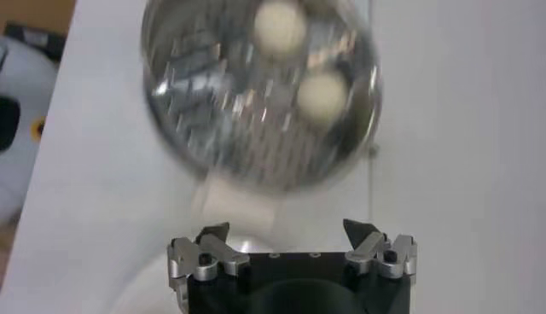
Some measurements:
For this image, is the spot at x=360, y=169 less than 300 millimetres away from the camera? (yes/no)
No.
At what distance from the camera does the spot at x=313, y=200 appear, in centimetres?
55.2 centimetres.
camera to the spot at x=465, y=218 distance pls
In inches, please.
22.8 inches.
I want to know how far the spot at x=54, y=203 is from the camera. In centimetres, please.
40.3 centimetres.
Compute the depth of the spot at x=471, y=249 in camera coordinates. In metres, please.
0.568 metres.
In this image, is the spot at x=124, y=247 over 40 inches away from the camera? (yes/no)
No.
